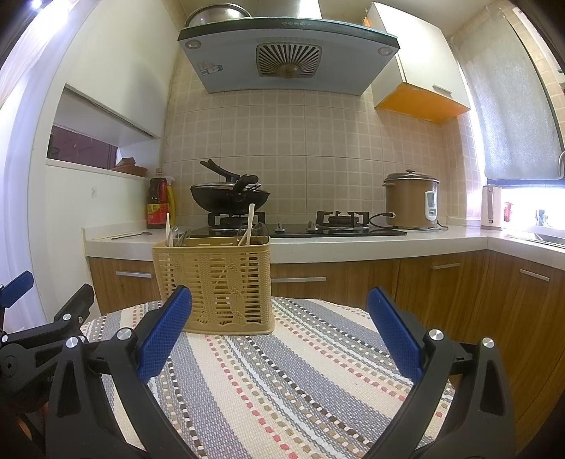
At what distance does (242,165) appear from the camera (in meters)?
1.07

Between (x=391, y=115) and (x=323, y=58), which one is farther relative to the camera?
(x=391, y=115)

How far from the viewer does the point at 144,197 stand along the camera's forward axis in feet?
2.98

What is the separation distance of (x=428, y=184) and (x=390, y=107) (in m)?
0.58

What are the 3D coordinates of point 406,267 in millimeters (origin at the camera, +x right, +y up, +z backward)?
(363, -109, -551)

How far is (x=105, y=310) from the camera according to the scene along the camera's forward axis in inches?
21.02

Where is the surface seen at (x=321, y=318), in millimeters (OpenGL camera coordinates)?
(70, -153, -350)

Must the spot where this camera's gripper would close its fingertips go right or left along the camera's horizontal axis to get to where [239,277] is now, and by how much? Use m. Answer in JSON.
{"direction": "left", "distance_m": 0.058}

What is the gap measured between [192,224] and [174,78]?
0.93 m

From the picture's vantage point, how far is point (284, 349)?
27.3 centimetres

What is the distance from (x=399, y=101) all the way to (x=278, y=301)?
1.18 m

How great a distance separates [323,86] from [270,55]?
0.39 meters

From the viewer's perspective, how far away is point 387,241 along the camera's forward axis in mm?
524

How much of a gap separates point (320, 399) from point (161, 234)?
0.72 meters

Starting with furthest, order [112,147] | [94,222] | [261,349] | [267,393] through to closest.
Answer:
[112,147] → [94,222] → [261,349] → [267,393]

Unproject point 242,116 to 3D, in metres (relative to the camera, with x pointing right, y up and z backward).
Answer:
(-0.211, 0.608, -1.046)

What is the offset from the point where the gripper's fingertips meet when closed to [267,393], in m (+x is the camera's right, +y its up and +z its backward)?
(-0.016, -0.142, -0.060)

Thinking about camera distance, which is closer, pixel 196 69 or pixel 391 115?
pixel 196 69

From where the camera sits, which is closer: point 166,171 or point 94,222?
point 94,222

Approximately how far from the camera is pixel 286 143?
3.512 ft

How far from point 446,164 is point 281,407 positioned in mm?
1554

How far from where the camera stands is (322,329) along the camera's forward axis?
316 millimetres

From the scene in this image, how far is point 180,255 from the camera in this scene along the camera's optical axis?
0.933ft

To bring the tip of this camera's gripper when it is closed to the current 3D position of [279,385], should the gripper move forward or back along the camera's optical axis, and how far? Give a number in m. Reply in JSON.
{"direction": "forward", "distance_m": 0.072}

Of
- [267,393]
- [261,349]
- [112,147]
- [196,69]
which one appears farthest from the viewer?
[112,147]

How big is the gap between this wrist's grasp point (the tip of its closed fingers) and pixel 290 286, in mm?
421

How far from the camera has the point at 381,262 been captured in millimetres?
545
